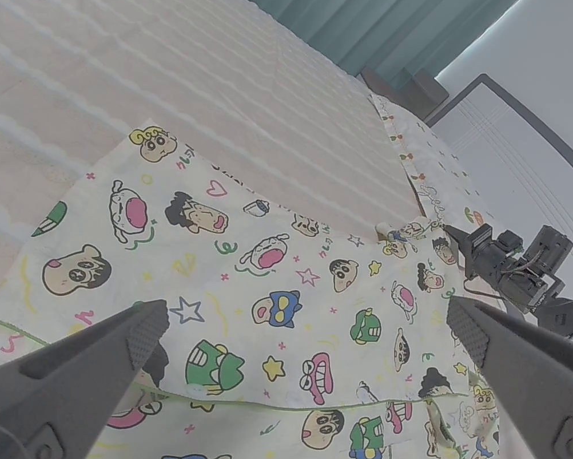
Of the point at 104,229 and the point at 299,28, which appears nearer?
the point at 104,229

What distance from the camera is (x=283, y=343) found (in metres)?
0.284

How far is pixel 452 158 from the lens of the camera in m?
0.996

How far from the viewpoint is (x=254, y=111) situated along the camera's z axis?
0.474m

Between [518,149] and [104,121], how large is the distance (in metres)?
1.245

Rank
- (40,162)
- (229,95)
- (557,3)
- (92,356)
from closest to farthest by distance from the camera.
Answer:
1. (92,356)
2. (40,162)
3. (229,95)
4. (557,3)

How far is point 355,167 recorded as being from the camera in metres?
0.611

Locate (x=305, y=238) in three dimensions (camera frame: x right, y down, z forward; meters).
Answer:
(0.023, 0.012, 0.381)

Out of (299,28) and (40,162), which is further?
(299,28)

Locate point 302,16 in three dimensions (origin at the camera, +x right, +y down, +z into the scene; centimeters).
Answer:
(6.6, -102.2, 119.4)

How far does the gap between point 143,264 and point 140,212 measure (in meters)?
0.049

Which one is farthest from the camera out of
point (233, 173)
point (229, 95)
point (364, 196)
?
point (364, 196)

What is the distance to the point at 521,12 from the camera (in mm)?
972

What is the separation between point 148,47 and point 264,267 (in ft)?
1.222

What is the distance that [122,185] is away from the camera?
251 mm

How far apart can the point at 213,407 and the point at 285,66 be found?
0.747 metres

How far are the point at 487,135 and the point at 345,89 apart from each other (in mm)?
643

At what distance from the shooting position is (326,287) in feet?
1.164

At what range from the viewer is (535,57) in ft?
2.921

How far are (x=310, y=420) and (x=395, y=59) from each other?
169.0 centimetres

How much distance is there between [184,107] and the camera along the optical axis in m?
0.367

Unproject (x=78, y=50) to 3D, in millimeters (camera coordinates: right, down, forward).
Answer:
(-270, -208, 284)

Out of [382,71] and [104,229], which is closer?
[104,229]
